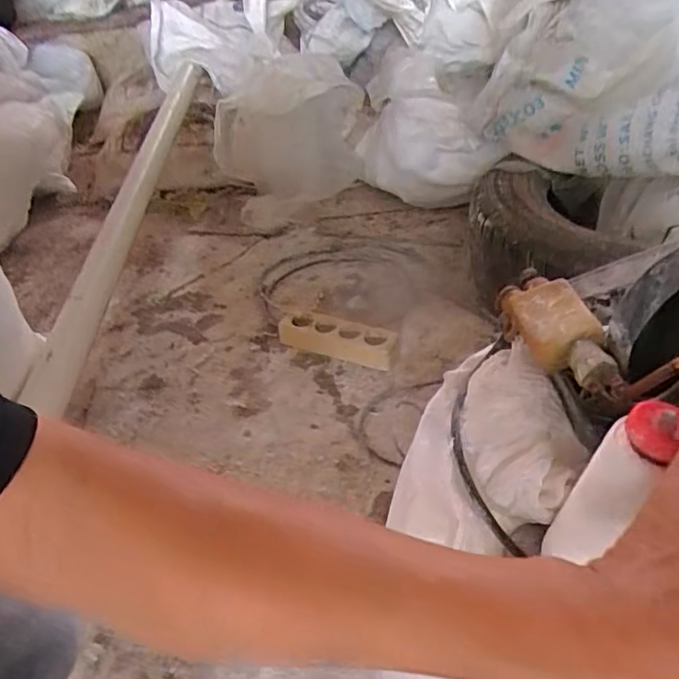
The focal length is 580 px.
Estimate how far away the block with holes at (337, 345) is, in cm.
97.9
